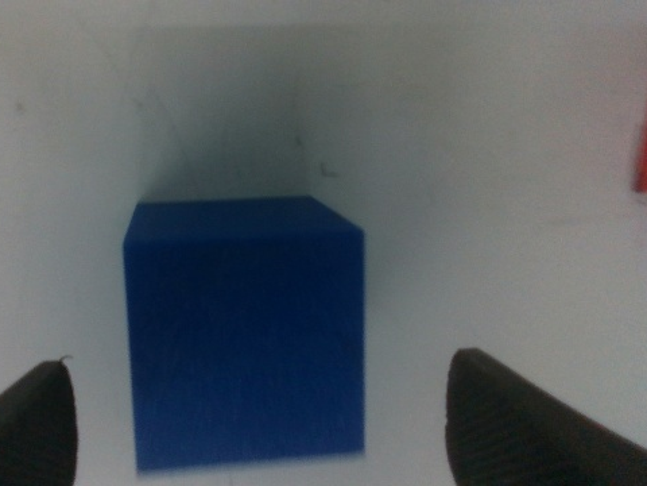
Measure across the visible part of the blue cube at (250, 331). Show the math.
True size ~ 4.8 cm
Opposite edges: (128, 339), (362, 325)
Apparent size = sqrt((362 - 128)**2 + (339 - 325)**2) = 234 px
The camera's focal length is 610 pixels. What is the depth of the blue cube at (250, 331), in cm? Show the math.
Depth = focal length * true size / apparent size = 610 * 4.8 / 234 = 12.5 cm
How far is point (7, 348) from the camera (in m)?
0.168
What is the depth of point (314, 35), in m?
0.157
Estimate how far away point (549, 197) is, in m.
0.173
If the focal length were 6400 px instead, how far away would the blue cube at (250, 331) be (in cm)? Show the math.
Depth = focal length * true size / apparent size = 6400 * 4.8 / 234 = 131.3 cm
